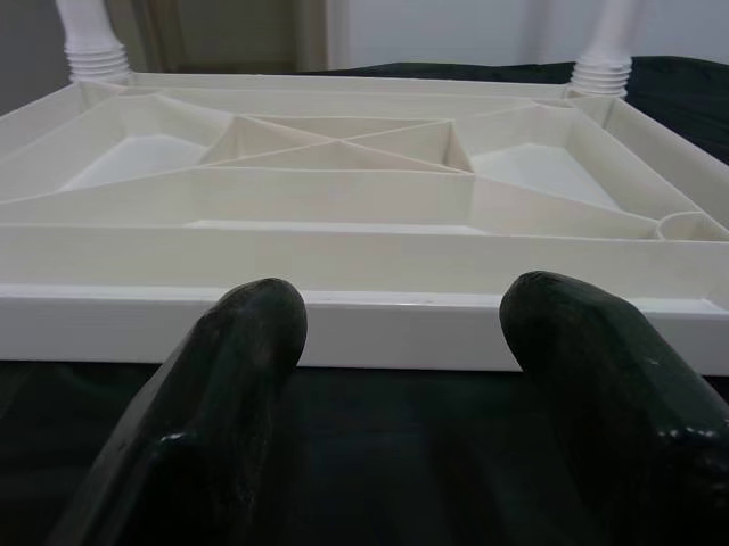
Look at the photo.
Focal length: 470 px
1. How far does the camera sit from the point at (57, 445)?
Around 0.156 m
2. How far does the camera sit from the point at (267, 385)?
Around 0.076 m
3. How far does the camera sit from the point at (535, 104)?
Around 0.335 m
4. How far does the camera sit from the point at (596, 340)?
Around 0.068 m
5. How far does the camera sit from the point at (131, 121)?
Around 0.324 m
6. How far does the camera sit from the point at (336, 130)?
Around 0.299 m
